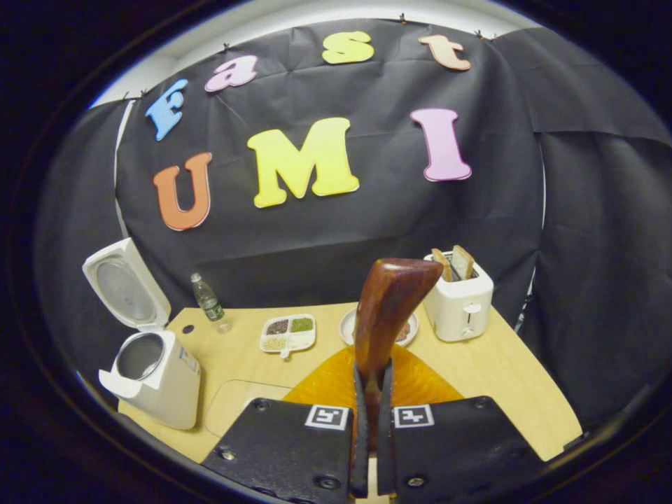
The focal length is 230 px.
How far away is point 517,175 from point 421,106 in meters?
0.471

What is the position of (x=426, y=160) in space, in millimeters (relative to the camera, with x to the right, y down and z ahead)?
(287, -346, 639)

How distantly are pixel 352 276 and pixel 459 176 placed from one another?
0.546 m

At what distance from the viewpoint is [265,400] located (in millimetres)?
69

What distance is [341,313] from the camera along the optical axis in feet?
2.102

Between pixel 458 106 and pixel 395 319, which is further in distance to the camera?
pixel 458 106

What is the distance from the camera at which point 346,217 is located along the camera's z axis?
0.718 meters

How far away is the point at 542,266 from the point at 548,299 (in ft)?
0.565

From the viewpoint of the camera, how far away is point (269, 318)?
2.235 feet

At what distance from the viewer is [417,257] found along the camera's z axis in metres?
0.735

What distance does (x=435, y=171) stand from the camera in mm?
645

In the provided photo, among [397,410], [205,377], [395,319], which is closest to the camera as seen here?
[397,410]

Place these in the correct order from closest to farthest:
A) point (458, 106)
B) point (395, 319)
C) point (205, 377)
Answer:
1. point (395, 319)
2. point (205, 377)
3. point (458, 106)

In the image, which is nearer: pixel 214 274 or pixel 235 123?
pixel 235 123

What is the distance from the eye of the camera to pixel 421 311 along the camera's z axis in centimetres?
56.5

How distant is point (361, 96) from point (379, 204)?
46.0 cm

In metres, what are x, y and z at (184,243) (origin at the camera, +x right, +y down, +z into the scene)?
(-0.625, -0.043, 0.762)

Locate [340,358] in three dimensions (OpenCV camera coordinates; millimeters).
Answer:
(1, 72, 121)

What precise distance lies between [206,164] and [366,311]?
874mm

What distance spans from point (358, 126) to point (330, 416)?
0.793 meters

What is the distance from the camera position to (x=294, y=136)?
66.3cm

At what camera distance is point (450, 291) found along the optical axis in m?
0.391

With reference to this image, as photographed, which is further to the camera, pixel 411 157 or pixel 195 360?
pixel 411 157
